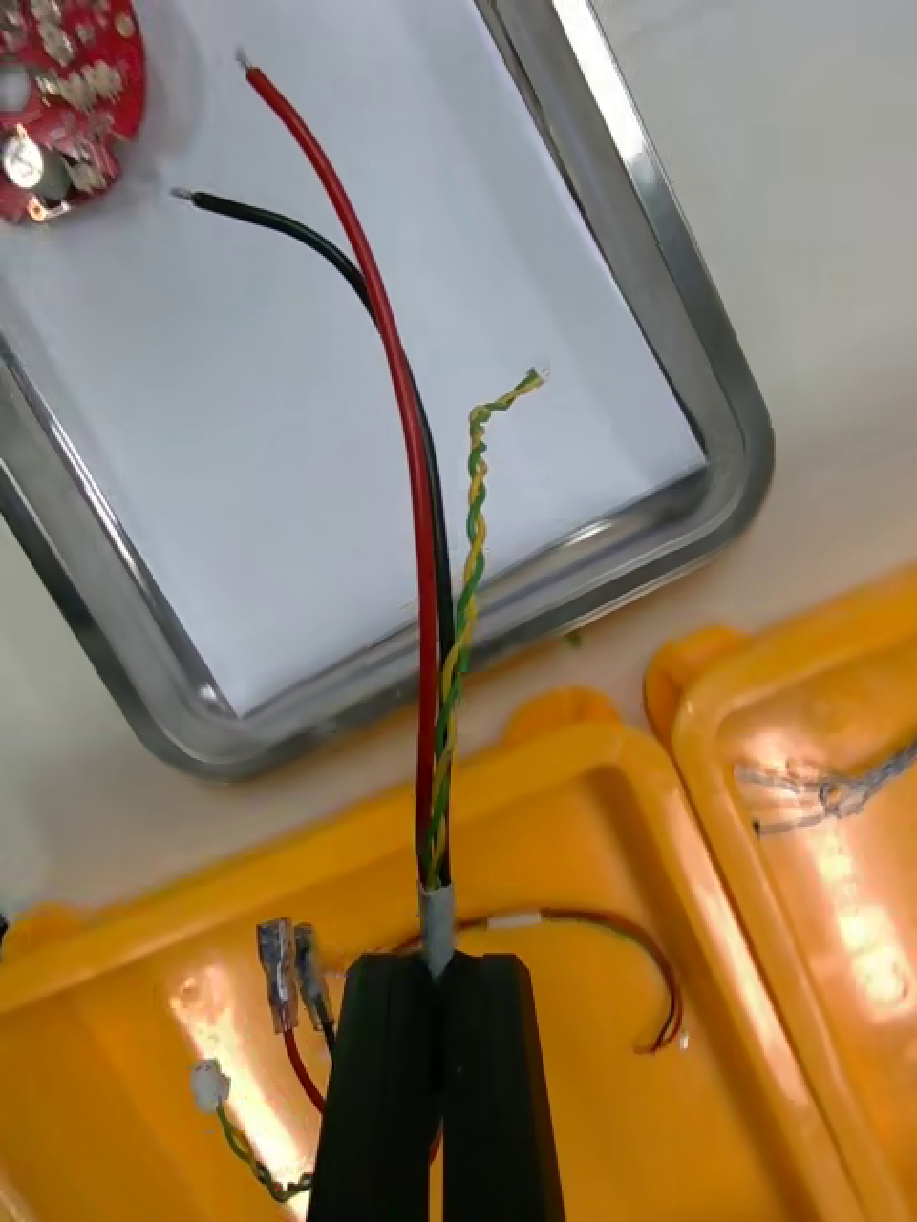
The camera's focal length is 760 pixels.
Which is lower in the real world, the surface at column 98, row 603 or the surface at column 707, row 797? surface at column 98, row 603
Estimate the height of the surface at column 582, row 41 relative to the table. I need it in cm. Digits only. 3.2
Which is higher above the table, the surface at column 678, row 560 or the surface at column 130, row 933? surface at column 130, row 933
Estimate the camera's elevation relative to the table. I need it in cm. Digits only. 29.9
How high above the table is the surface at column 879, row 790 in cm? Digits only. 0.0
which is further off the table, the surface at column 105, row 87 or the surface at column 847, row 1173 surface at column 847, row 1173
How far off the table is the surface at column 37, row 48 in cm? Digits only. 1.7
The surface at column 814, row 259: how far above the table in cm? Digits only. 0.0
